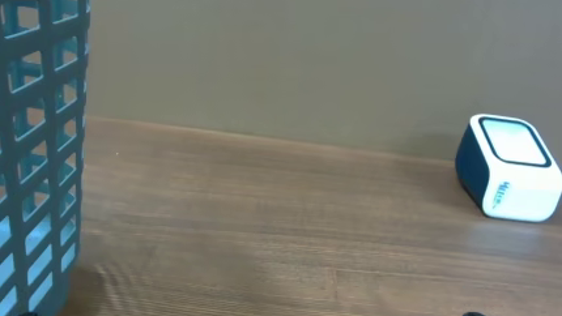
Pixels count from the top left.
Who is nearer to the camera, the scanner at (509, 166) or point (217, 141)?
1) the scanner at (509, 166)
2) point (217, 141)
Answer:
1
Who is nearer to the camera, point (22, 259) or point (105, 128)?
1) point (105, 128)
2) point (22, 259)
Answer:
2
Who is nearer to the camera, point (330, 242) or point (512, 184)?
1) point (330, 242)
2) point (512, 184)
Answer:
1
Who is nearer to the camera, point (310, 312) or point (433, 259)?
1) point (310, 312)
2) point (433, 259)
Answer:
1
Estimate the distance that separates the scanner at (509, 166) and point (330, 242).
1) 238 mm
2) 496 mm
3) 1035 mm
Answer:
1
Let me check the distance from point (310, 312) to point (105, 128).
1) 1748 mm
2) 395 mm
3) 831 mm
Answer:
2
